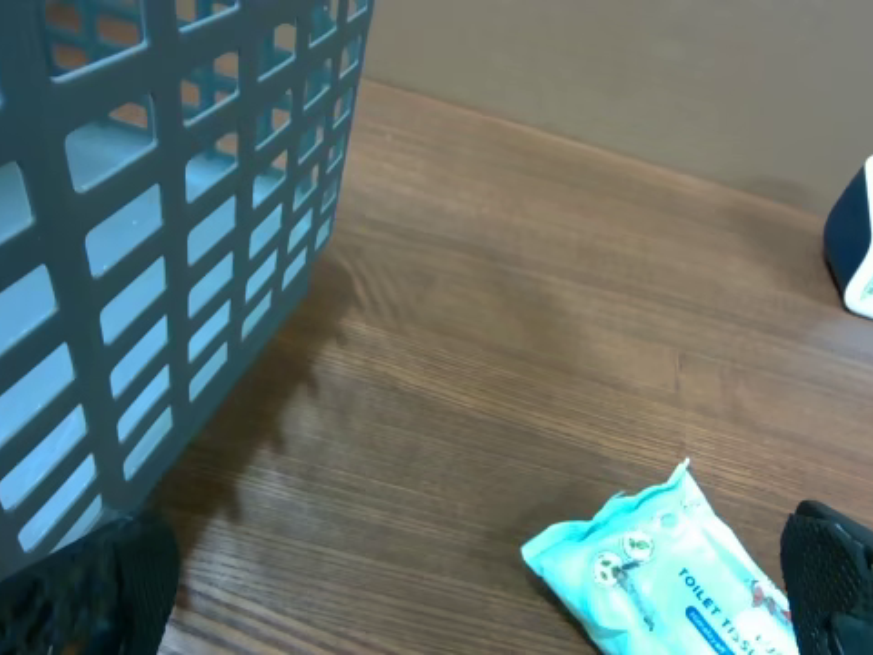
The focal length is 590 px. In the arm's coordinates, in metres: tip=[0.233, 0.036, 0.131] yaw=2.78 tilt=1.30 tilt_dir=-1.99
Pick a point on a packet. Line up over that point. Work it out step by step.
Packet: pixel (650, 570)
Going straight down, the gripper lands: below the image
Error right in the image ≈ 0.088 m
Error up in the image ≈ 0.056 m
Image right, in the arm's axes = (cos(yaw), sin(yaw)) = (cos(2.78), sin(2.78)) = (-0.935, 0.354)
Image up, in the arm's axes = (-sin(yaw), cos(yaw)) = (-0.354, -0.935)
Move = error right × image right + error up × image up = 0.088 × (-0.935, 0.354) + 0.056 × (-0.354, -0.935) = (-0.102, -0.021) m
New position = tip + move = (0.233, 0.036) + (-0.102, -0.021) = (0.131, 0.015) m
Distance to move = √((-0.102)² + (-0.021)²) = 0.104 m
Lined up to begin with (within 0.02 m)? 0.104 ≥ 0.02, so no
